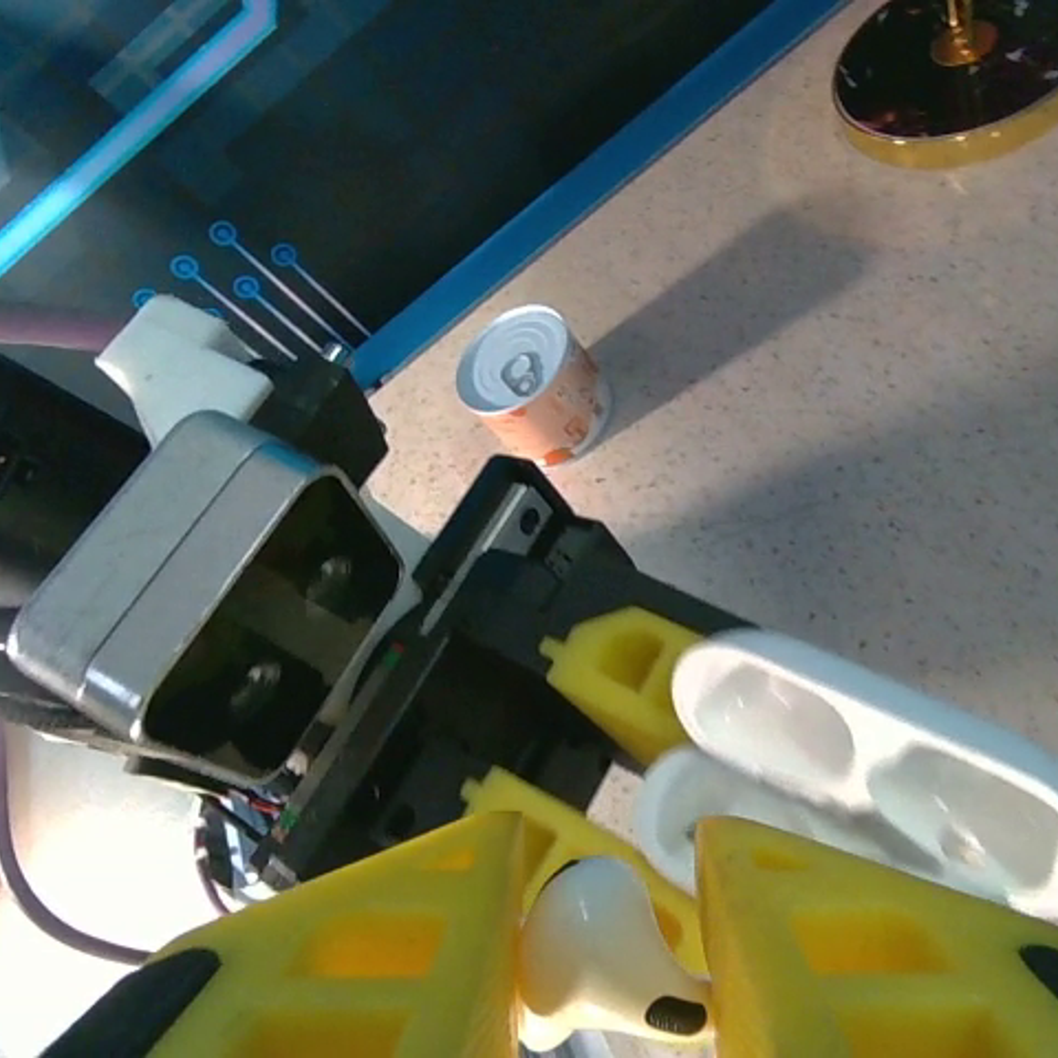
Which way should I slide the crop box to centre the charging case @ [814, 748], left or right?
right
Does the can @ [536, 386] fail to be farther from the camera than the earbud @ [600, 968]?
no
